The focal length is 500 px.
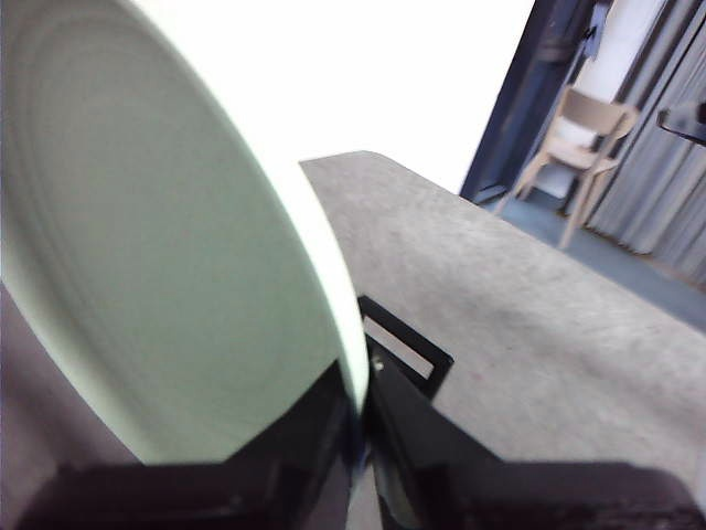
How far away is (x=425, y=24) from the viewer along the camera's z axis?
41.58 inches

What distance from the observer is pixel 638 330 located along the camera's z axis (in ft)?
2.56

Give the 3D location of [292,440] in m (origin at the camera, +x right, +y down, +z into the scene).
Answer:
(-0.012, 0.030, 0.086)

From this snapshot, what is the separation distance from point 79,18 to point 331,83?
850mm

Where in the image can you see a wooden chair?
[574,139]

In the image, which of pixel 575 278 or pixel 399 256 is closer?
pixel 399 256

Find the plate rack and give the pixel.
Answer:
[410,354]

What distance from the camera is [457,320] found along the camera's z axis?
0.68 meters

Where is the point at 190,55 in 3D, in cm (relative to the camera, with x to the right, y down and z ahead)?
(-2.8, -3.4, 8.2)

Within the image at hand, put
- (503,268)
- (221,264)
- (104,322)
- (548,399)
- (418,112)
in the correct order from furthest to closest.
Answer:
(418,112) → (503,268) → (548,399) → (104,322) → (221,264)

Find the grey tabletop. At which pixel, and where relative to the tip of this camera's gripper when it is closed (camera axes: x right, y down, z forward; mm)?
[531, 331], offset (236, 65, 566)

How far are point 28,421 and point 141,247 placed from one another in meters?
0.34

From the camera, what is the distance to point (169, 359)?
19.4cm

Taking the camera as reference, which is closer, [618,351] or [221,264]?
[221,264]

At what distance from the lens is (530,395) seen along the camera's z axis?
0.59m

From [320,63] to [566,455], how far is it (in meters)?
0.72

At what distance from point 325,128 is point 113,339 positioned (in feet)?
2.74

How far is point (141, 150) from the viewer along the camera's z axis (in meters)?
0.14

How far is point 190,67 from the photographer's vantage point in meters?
0.08

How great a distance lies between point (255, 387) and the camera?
168mm

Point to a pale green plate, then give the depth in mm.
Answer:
(166, 277), 168 mm
